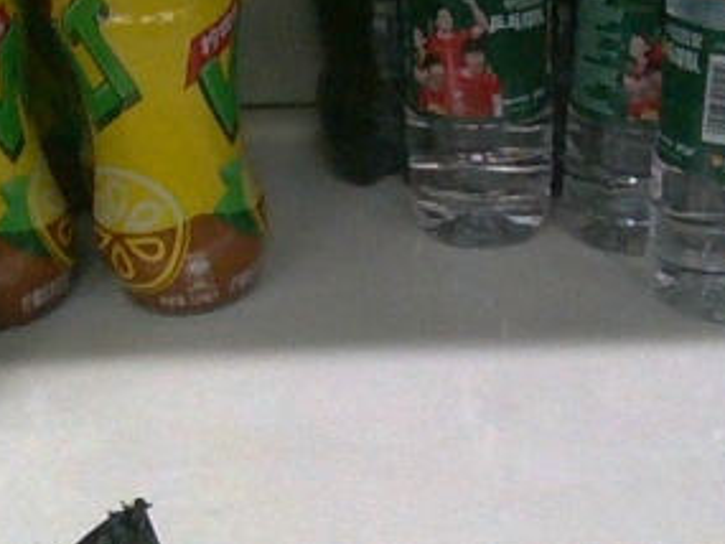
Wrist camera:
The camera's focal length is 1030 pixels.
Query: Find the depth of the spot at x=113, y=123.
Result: 37.9 cm.
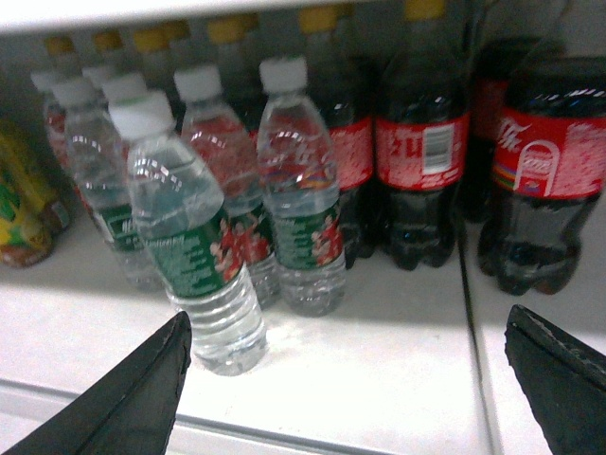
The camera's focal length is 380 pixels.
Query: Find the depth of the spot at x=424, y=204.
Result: 33.9 cm.
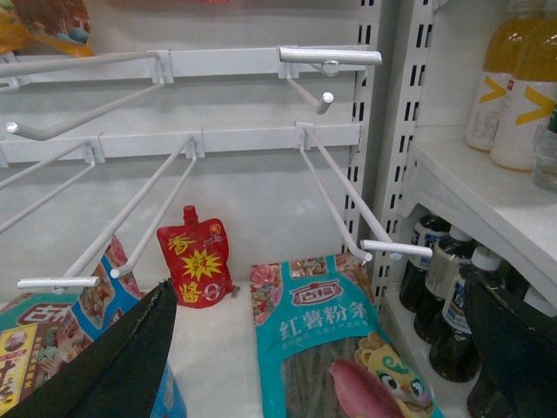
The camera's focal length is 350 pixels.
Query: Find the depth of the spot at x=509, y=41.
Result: 40.6 cm.
